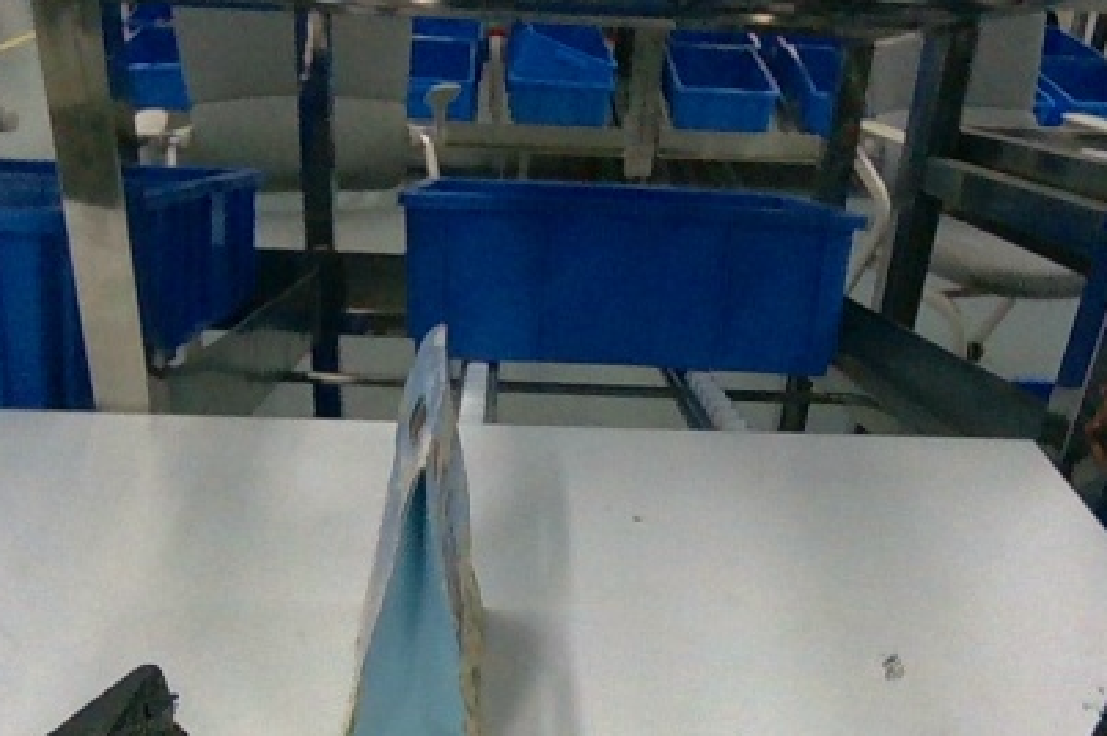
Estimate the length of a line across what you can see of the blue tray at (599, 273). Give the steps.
True span: about 42.5 cm
Edges: (407, 264), (840, 286)
Span in the image = sqrt((840 - 407)^2 + (286 - 264)^2) = 434 px
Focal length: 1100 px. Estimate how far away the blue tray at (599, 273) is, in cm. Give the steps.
Distance = focal length * true span / span in the image = 1100 * 42.5 / 434 = 107.7 cm
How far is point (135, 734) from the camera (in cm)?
8.8
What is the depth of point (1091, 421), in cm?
75.3
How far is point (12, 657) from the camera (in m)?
0.508
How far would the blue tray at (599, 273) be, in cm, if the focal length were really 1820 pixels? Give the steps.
Distance = focal length * true span / span in the image = 1820 * 42.5 / 434 = 178.2 cm
